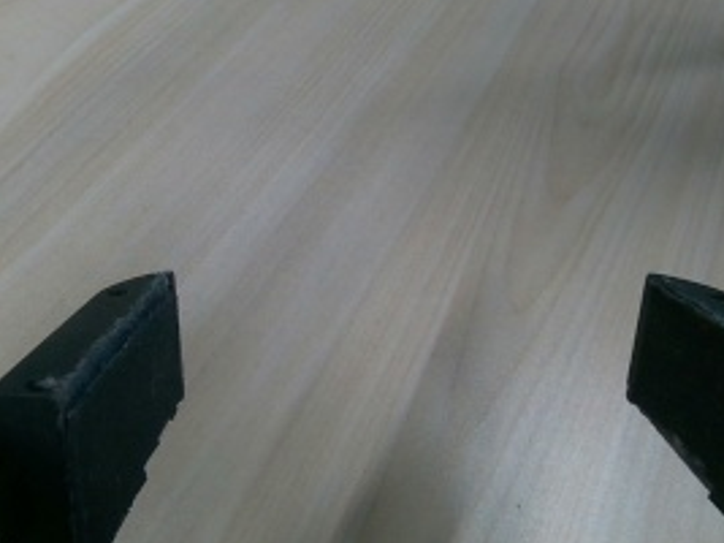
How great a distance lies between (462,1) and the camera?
22.5cm

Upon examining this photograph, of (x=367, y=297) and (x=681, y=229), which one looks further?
(x=681, y=229)

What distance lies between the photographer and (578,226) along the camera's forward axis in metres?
0.180

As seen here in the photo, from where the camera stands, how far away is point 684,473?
0.148 m

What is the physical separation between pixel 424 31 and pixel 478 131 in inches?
1.91

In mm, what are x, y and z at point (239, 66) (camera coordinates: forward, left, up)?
(193, 40, 67)

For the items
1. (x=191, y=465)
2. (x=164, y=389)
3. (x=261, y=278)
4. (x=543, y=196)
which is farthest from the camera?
(x=543, y=196)

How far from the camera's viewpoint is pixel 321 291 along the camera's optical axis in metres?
0.158

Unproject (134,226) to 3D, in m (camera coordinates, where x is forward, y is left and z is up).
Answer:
(0.159, 0.062, 0.012)

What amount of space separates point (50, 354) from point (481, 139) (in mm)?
152

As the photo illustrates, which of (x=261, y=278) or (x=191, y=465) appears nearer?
(x=191, y=465)

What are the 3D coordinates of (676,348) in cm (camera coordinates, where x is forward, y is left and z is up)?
(8.5, -4.5, -1.1)

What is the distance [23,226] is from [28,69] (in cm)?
5.8

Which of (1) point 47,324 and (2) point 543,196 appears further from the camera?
(2) point 543,196

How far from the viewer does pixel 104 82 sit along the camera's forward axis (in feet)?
0.596

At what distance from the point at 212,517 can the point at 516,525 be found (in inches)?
2.72

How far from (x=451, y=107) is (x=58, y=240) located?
0.127 meters

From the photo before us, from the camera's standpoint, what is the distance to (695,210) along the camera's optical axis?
19.0 cm

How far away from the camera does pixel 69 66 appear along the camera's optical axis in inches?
7.19

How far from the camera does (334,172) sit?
0.177 meters

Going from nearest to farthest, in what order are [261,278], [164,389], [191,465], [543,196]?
[164,389] < [191,465] < [261,278] < [543,196]

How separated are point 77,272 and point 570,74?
176 mm

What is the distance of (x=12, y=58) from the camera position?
0.594ft
